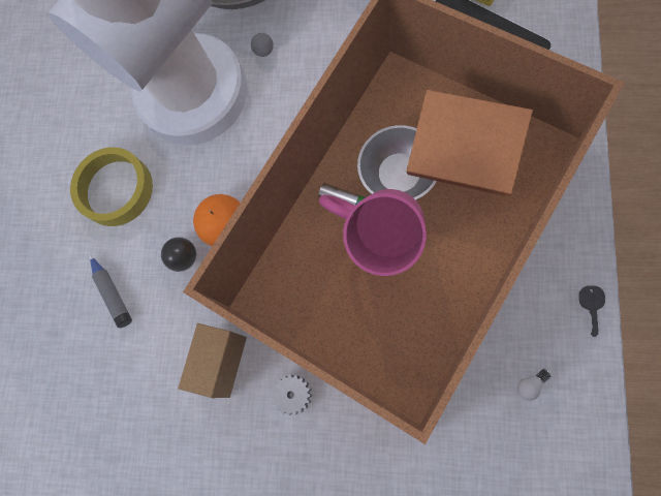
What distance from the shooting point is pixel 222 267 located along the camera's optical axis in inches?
23.28

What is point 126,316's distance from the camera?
2.193 ft

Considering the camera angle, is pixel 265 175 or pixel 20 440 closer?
pixel 265 175

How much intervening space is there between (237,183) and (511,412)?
0.402 meters

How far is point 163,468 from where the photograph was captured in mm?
636

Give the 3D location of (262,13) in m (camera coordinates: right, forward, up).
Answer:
(-0.088, 0.760, 0.303)

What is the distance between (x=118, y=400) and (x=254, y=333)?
0.230 m

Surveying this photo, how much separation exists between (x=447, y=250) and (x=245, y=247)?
22.2 cm

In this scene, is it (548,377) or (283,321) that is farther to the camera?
(283,321)

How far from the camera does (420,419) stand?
61.1cm

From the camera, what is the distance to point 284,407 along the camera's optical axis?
0.620 metres

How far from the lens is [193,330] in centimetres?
66.9

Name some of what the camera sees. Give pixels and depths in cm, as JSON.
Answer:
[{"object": "marker", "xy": [109, 295], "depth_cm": 67.4}, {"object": "bowl", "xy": [390, 162], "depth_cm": 68.0}, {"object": "ball", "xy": [261, 44], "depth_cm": 71.9}, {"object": "key", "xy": [592, 304], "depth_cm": 61.6}]

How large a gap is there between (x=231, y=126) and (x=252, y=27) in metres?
0.140

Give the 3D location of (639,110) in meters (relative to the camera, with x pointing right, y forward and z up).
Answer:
(0.846, 1.602, 0.377)

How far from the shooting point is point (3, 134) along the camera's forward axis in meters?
0.767

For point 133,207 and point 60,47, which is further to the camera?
point 60,47

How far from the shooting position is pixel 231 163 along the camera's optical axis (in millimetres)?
714
